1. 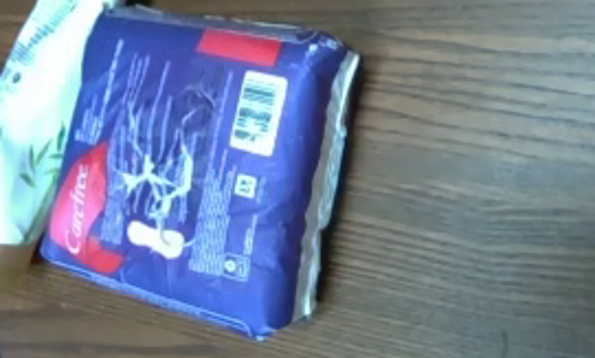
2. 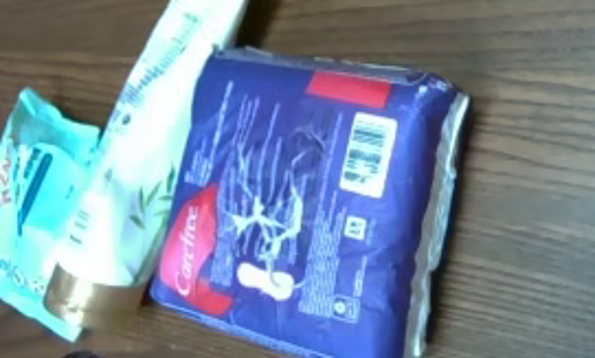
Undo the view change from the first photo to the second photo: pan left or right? right
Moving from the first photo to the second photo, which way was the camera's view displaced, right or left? left
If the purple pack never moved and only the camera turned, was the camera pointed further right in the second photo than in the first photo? no
